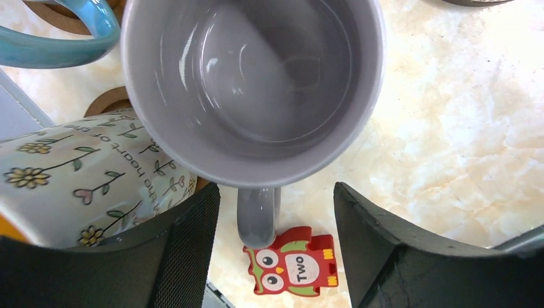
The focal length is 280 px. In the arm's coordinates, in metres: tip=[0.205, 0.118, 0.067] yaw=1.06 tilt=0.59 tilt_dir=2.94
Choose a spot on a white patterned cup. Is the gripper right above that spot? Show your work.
White patterned cup: pixel (93, 179)
Where the gripper would land: (276, 189)
Error right in the image ≈ -0.072 m
Error up in the image ≈ 0.017 m
Image right, in the arm's axes = (cos(yaw), sin(yaw)) = (cos(1.06), sin(1.06)) = (0.489, 0.872)
Image up, in the arm's axes = (-sin(yaw), cos(yaw)) = (-0.872, 0.489)
Move = error right × image right + error up × image up = -0.072 × (0.489, 0.872) + 0.017 × (-0.872, 0.489) = (-0.050, -0.054) m
New position = tip + move = (0.205, 0.118) + (-0.050, -0.054) = (0.155, 0.064) m
Length of the move = √((-0.050)² + (-0.054)²) = 0.074 m
Lined up (within 0.02 m)? 0.074 ≥ 0.02, so no
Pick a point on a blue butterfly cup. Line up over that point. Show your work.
Blue butterfly cup: pixel (29, 51)
Where the gripper would land: (276, 189)
Error right in the image ≈ -0.094 m
Error up in the image ≈ 0.069 m
Image right, in the arm's axes = (cos(yaw), sin(yaw)) = (cos(1.06), sin(1.06)) = (0.489, 0.872)
Image up, in the arm's axes = (-sin(yaw), cos(yaw)) = (-0.872, 0.489)
Move = error right × image right + error up × image up = -0.094 × (0.489, 0.872) + 0.069 × (-0.872, 0.489) = (-0.106, -0.048) m
New position = tip + move = (0.205, 0.118) + (-0.106, -0.048) = (0.099, 0.070) m
Length of the move = √((-0.106)² + (-0.048)²) = 0.116 m
Lined up already (within 0.02 m)? 0.116 ≥ 0.02, so no
